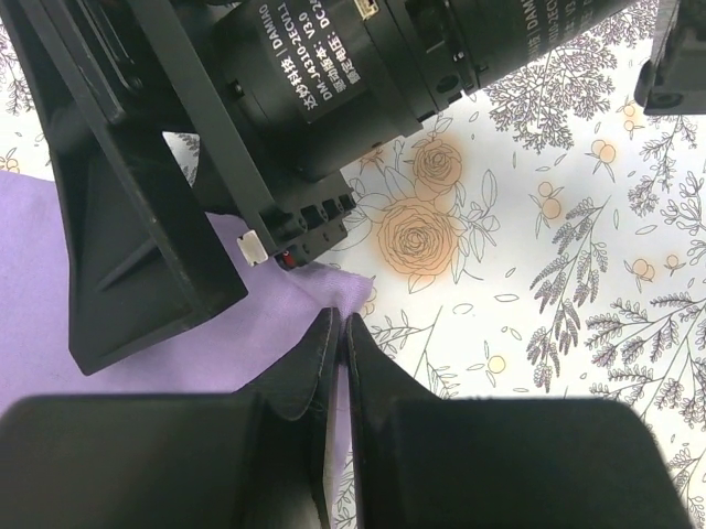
(1) What is the distance between the camera and the point at [643, 198]?
A) 24.0 centimetres
B) 14.6 centimetres
Solution: A
(2) checking depth order, the point at [450, 310] or the point at [656, 72] nearer the camera?
A) the point at [450, 310]
B) the point at [656, 72]
Solution: B
(3) how far is it the point at [450, 310] to the point at [643, 198]
A) 13.0 centimetres
B) 6.5 centimetres
Solution: A
(4) i need the depth for the point at [667, 21]
A) 9.6 centimetres
B) 2.0 centimetres
C) 4.4 centimetres
D) 21.0 centimetres
Solution: A
(5) Depth to the point at [531, 74], please.
A) 5.0 centimetres
B) 10.9 centimetres
C) 23.9 centimetres
Solution: C
(6) How far is the point at [631, 347] beyond the point at [113, 173] as seen from the camera?
A) 10.9 centimetres
B) 49.6 centimetres
C) 23.2 centimetres
D) 5.1 centimetres
Solution: A
